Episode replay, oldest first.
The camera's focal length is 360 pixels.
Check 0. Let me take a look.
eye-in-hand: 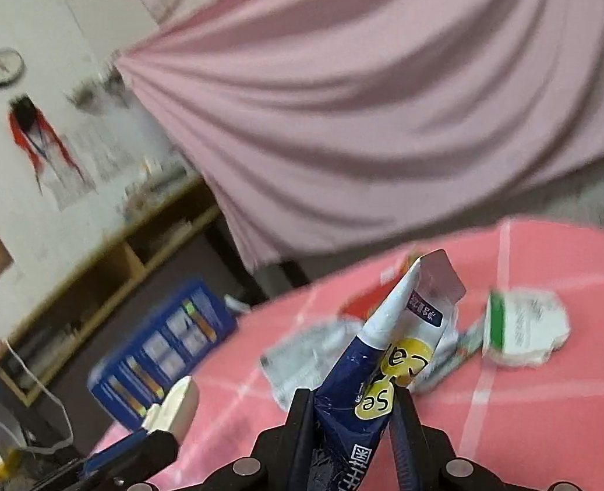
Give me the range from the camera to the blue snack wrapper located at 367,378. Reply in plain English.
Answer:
It's about 0.103 meters away.
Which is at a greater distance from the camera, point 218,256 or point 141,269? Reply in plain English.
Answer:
I'd go with point 218,256.
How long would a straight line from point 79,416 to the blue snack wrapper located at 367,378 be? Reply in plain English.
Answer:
0.991 meters or so.
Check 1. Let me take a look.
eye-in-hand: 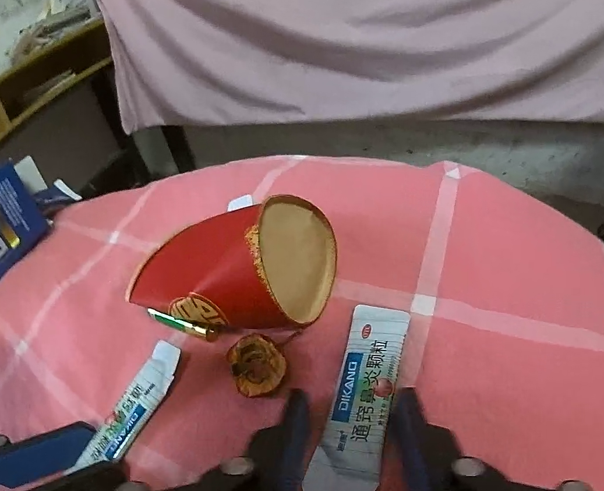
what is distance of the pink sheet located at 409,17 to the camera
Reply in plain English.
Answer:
It's about 0.673 meters away.
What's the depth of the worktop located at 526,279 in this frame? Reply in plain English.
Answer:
Estimated at 0.136 meters.
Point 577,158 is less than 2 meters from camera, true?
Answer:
Yes
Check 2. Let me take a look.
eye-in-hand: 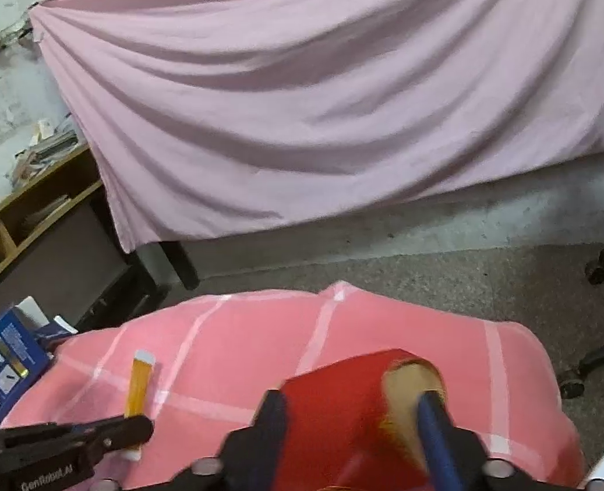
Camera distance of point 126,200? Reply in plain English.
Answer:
1.092 meters, roughly.
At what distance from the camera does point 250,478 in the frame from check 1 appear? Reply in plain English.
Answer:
0.068 meters from the camera.
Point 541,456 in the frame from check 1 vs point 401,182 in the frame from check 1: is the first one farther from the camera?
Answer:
No
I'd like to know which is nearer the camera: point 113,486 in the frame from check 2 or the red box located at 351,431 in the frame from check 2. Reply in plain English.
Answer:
Point 113,486 in the frame from check 2.
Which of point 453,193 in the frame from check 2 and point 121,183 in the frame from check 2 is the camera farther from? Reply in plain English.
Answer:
Point 121,183 in the frame from check 2 lies farther out.
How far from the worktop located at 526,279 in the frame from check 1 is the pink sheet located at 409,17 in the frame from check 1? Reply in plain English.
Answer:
Straight line: 0.775 meters.
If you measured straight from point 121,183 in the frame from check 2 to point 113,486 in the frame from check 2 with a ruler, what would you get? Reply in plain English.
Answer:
The distance is about 1.172 meters.
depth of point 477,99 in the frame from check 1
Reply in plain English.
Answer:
Depth: 0.730 meters.
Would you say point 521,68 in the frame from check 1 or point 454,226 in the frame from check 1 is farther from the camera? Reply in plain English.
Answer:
That's point 521,68 in the frame from check 1.
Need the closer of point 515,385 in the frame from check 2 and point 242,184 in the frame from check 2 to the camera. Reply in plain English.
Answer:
It looks like point 515,385 in the frame from check 2 is nearer.
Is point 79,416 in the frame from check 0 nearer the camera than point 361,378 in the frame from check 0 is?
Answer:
No
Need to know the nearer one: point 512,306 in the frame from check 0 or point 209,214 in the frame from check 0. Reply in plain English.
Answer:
Point 512,306 in the frame from check 0 is the nearer one.
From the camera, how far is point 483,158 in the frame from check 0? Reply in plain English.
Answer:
I'd say 0.873 meters.
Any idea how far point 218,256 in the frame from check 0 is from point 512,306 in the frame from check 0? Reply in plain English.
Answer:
Around 1.533 meters.
